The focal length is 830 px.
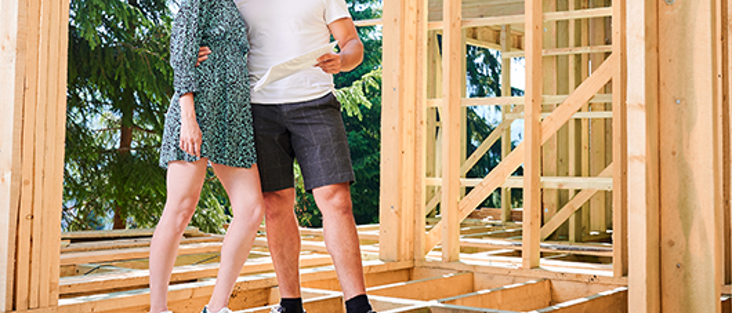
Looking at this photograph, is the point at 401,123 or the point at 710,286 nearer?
the point at 710,286

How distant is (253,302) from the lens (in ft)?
14.9

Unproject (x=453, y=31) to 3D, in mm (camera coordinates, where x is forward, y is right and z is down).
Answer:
(5709, 611, -874)

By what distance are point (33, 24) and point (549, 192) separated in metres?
5.79

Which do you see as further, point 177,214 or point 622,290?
point 622,290

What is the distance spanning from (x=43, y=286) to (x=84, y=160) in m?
5.41

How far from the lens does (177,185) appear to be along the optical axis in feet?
10.0

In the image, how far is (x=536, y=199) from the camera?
5.37 metres

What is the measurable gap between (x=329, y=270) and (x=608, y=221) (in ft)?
15.9

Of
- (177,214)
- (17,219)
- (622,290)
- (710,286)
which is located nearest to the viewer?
(710,286)

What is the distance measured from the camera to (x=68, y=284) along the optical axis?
415 centimetres

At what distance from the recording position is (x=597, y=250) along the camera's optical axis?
6.24 m

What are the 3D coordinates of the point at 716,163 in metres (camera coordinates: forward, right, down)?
(2.11, 0.91, 0.02)

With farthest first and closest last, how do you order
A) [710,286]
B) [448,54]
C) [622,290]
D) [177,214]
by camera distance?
[448,54] > [622,290] > [177,214] > [710,286]

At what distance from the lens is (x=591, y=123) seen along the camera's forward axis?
861 cm

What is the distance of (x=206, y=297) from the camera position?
427 cm

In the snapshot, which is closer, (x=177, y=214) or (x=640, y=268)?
(x=640, y=268)

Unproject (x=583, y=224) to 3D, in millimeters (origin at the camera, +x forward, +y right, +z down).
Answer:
(8425, 2228, 691)

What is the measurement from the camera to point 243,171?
123 inches

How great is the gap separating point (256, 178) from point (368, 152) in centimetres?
1407

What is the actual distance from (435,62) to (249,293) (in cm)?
539

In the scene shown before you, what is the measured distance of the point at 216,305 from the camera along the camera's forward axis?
125 inches

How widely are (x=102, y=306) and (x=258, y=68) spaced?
4.83ft
